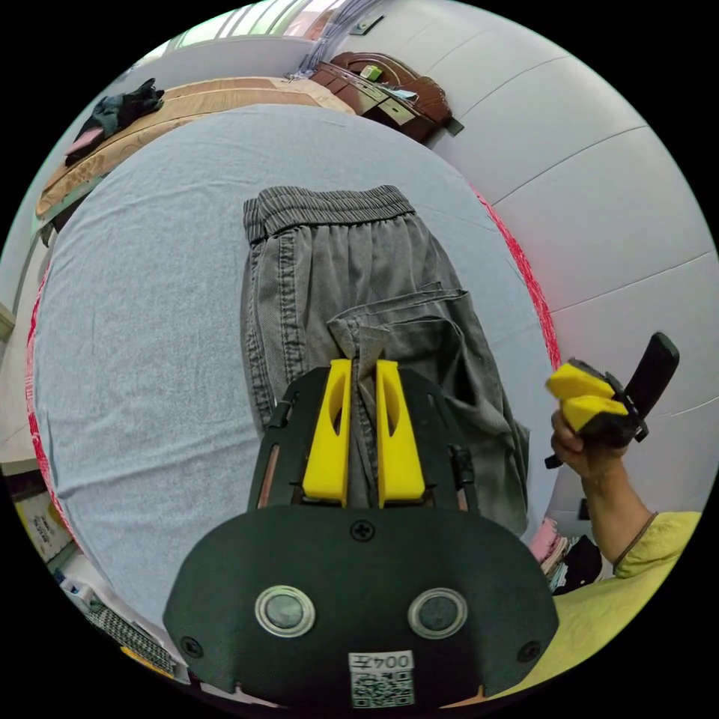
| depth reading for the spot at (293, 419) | 3.3 inches. |
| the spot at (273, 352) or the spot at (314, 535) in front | The spot at (314, 535). |
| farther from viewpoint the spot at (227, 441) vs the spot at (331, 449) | The spot at (227, 441). |
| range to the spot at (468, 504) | 2.2 inches. |
